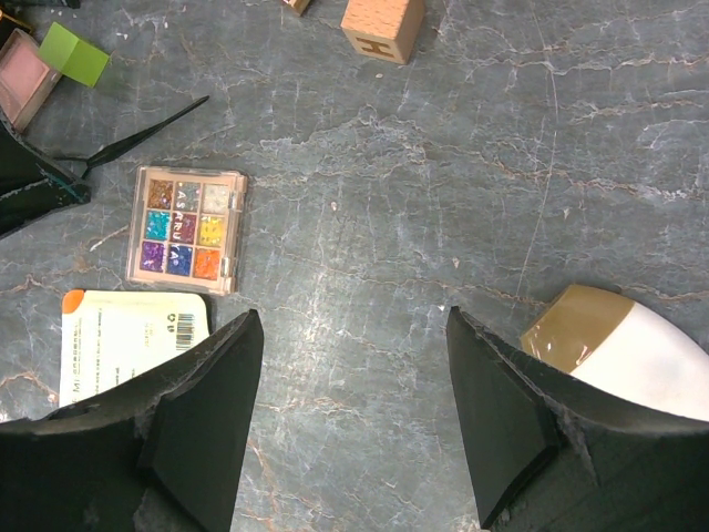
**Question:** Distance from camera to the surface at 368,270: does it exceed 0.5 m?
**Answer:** no

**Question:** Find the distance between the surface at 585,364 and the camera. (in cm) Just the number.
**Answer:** 20.2

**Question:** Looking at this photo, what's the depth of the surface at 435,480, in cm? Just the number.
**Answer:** 24.4

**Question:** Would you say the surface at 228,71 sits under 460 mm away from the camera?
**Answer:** yes

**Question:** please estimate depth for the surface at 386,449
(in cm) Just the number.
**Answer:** 25.2

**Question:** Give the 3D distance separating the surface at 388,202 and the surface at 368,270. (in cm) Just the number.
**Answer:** 3.8

